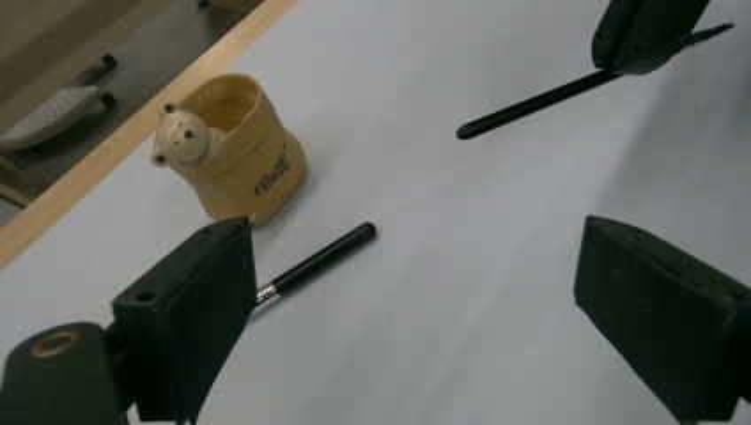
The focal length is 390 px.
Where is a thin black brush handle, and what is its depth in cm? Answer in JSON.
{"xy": [346, 245], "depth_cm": 24.8}
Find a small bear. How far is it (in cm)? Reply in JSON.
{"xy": [186, 140], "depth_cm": 20.5}
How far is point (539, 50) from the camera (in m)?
0.307
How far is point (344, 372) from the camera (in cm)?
21.4
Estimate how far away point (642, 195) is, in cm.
22.4
